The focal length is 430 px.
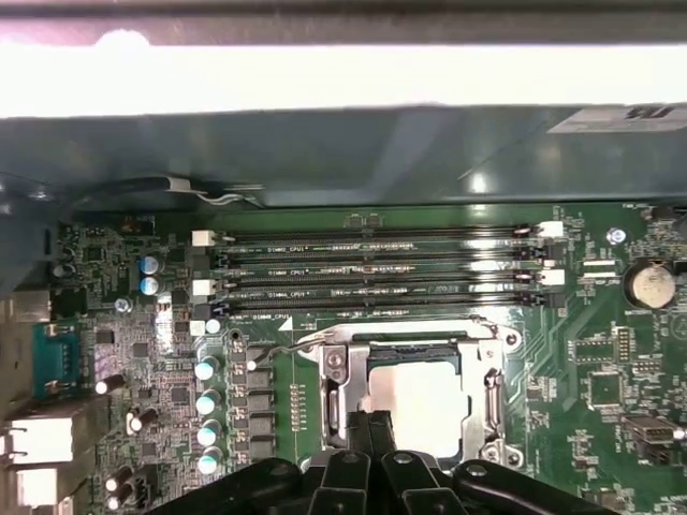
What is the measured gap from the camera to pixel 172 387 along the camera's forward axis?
0.635ft

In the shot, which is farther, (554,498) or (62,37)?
(554,498)

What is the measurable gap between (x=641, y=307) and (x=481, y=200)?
93 millimetres

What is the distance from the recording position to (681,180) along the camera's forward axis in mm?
167

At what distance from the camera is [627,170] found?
14.4 centimetres

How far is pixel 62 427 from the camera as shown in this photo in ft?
0.535

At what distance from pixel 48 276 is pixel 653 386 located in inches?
11.16

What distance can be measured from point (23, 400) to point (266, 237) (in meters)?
0.119

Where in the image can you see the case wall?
[323,156]

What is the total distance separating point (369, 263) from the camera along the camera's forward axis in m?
0.195

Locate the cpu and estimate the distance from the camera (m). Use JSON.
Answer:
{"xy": [419, 392], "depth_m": 0.188}

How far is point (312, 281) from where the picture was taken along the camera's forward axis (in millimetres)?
195

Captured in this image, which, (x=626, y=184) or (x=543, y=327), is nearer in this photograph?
(x=626, y=184)

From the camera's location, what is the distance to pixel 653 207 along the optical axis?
0.202m

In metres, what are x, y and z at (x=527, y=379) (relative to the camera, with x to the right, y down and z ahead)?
(0.087, 0.055, 0.199)

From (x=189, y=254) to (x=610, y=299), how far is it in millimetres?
199

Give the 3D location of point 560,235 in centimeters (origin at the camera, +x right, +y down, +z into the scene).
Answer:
(9.4, -1.2, 18.2)

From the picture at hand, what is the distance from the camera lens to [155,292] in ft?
0.610
